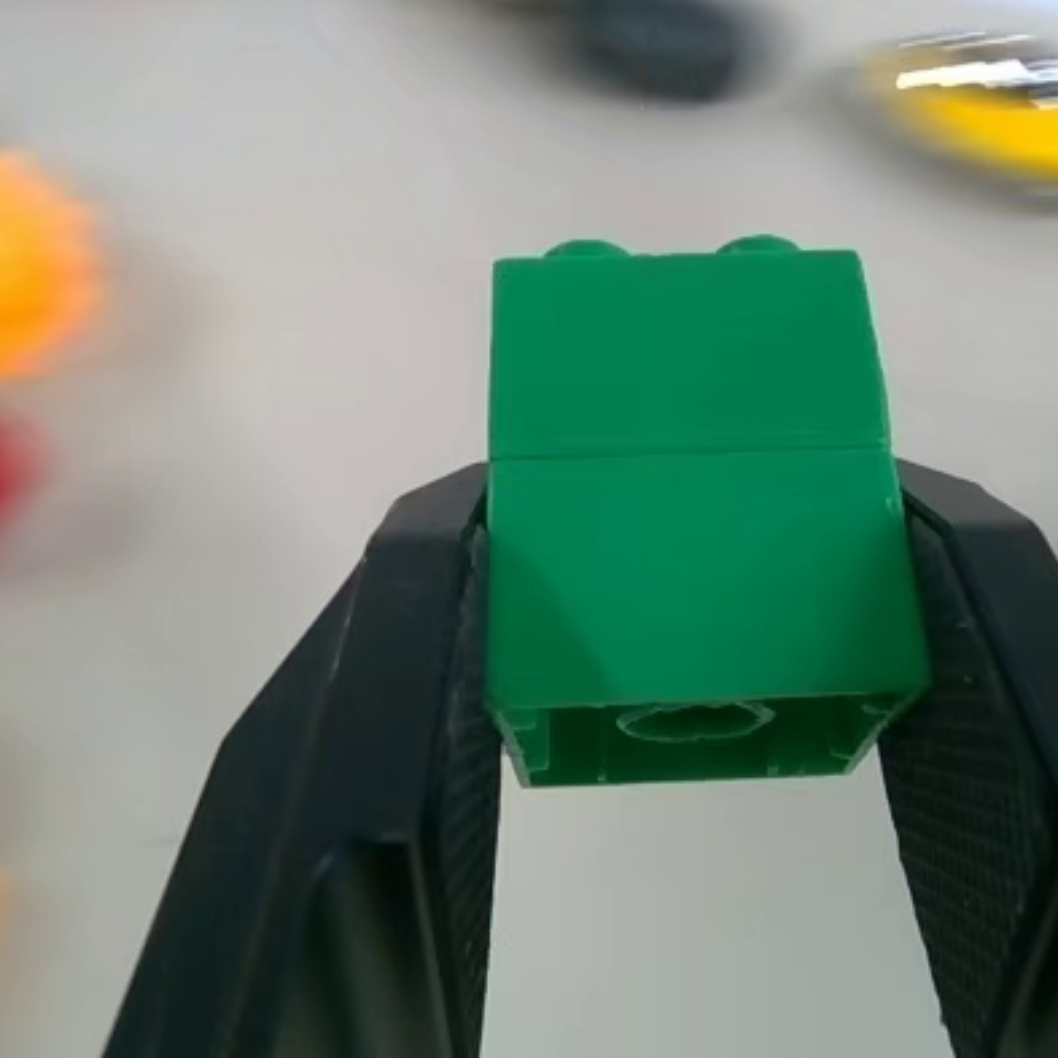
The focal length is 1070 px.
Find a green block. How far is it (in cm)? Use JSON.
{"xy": [690, 550], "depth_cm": 8.2}
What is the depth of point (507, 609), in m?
0.08
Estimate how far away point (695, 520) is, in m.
0.08
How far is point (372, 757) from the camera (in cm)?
6.0
